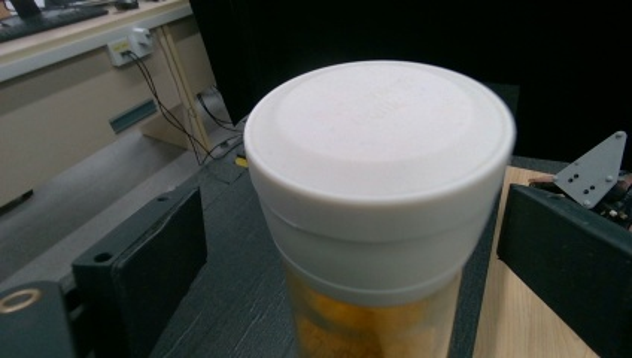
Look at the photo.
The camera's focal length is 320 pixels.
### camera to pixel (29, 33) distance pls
103.7 cm.

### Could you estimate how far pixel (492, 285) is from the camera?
38.1 cm.

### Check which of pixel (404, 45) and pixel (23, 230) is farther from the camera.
Pixel (23, 230).

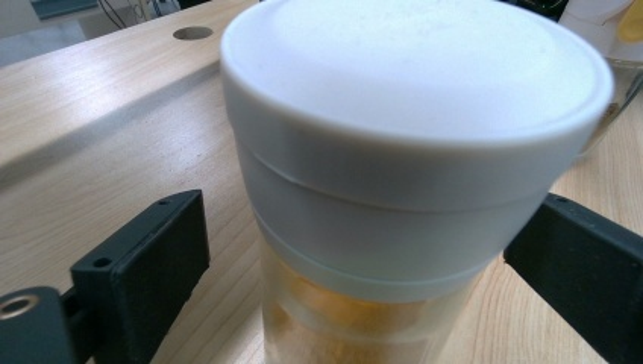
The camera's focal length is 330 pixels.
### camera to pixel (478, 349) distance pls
13.4 cm.

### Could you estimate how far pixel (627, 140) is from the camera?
24.2 cm.

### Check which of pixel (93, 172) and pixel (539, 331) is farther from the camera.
Pixel (93, 172).

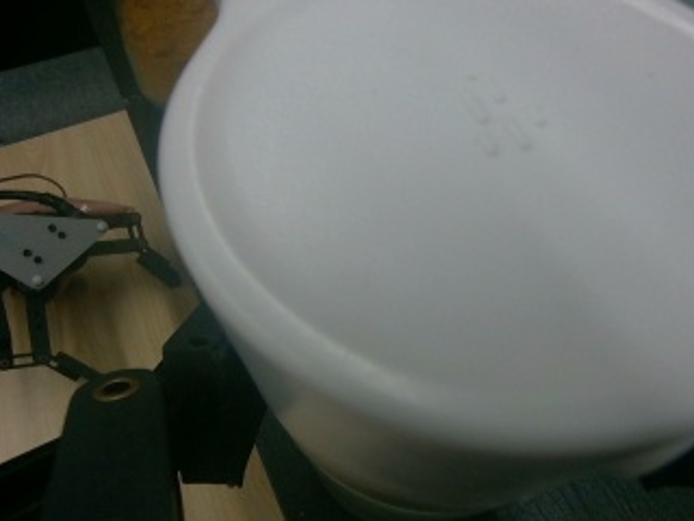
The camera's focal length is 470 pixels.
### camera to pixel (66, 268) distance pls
32.7 cm.

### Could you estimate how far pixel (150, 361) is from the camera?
40.7 cm.

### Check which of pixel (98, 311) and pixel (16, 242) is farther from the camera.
Pixel (98, 311).

